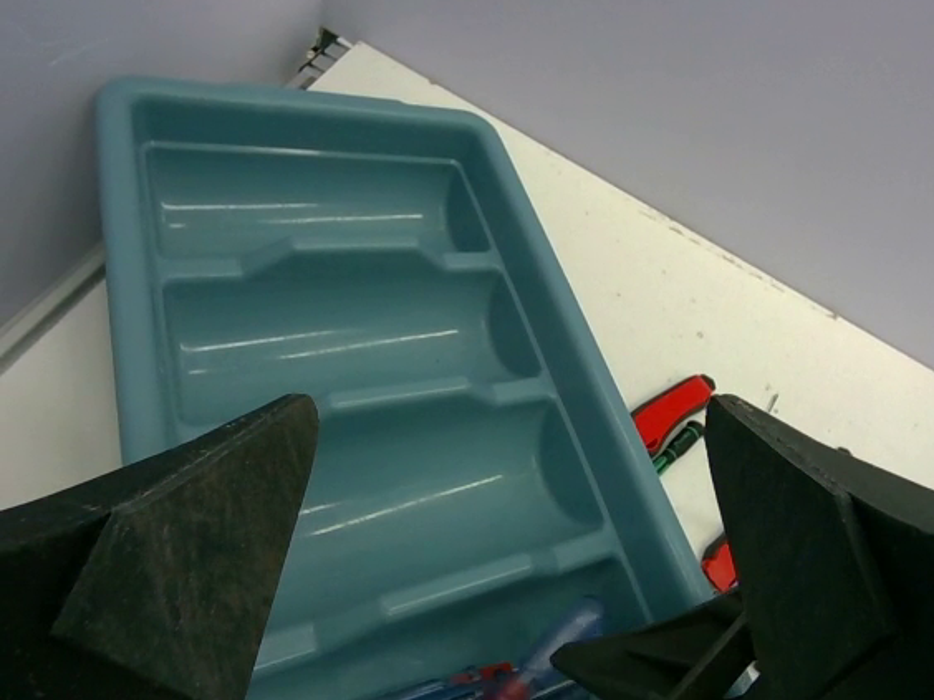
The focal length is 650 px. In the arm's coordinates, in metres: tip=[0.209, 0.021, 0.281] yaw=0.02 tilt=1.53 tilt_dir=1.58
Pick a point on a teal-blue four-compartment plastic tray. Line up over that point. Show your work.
Teal-blue four-compartment plastic tray: pixel (333, 247)
Spot straight below the gripper: (338, 629)
Gap right in the image: about -0.048 m
Gap up in the image: about 0.234 m
Image right, in the arm's axes = (cos(yaw), sin(yaw)) = (cos(0.02), sin(0.02)) = (1.000, 0.020)
Image up, in the arm's axes = (-sin(yaw), cos(yaw)) = (-0.020, 1.000)
Move = gap right * image right + gap up * image up = -0.048 * (1.000, 0.020) + 0.234 * (-0.020, 1.000) = (-0.053, 0.233) m
Target = tip + move = (0.209, 0.021) + (-0.053, 0.233) = (0.156, 0.254) m
Length of the move = sqrt((-0.053)^2 + 0.233^2) = 0.239 m
Lined up already (within 0.02 m)? 0.239 >= 0.02, so no
